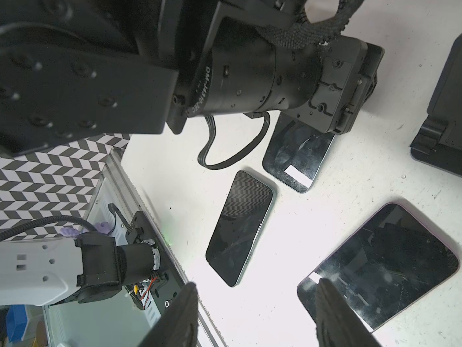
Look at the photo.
Compute the real length of the phone near 250,197.
A: 7.3 centimeters
B: 14.5 centimeters
B

Looking at this photo, what's the depth of the phone near 250,197?
A: 65.5 centimeters
B: 14.6 centimeters
C: 30.9 centimeters
C

